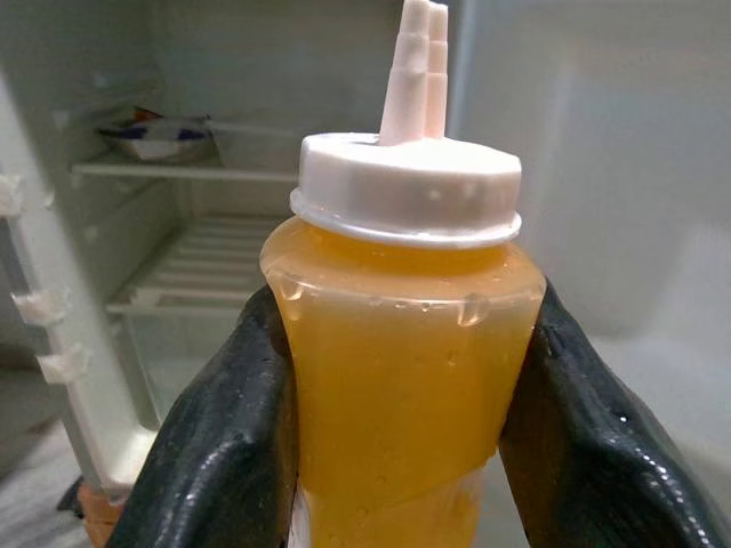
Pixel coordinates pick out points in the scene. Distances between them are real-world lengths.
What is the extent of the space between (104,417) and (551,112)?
0.595 m

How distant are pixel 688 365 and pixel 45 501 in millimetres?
1032

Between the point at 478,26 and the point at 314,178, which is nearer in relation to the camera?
the point at 314,178

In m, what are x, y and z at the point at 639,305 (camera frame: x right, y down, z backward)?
(0.161, 0.022, -0.266)

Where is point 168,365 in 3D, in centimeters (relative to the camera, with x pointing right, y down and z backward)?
(-25.9, 12.9, -60.5)

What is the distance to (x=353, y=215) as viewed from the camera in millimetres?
64

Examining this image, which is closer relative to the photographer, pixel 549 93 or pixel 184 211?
pixel 549 93

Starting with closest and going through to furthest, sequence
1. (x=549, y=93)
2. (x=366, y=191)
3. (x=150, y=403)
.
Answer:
(x=366, y=191)
(x=549, y=93)
(x=150, y=403)

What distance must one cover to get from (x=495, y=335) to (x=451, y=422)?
1.5 centimetres

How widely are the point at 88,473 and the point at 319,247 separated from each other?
2.198ft

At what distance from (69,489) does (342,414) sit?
103.7 centimetres

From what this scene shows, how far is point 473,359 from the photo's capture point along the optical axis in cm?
6.4

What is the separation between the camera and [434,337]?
6.0 cm

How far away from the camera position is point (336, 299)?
6.0cm

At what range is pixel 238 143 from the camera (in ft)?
1.560

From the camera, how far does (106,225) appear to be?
1.786 feet

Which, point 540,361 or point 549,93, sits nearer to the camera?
point 540,361

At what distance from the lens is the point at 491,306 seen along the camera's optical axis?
2.43 inches

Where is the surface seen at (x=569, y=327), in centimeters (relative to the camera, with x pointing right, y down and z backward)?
(3.1, 0.9, -6.9)

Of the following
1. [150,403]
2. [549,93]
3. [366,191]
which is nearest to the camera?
[366,191]

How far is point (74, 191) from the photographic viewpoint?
1.600ft

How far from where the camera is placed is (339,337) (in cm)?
6.2

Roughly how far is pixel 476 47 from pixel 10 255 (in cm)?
44.5
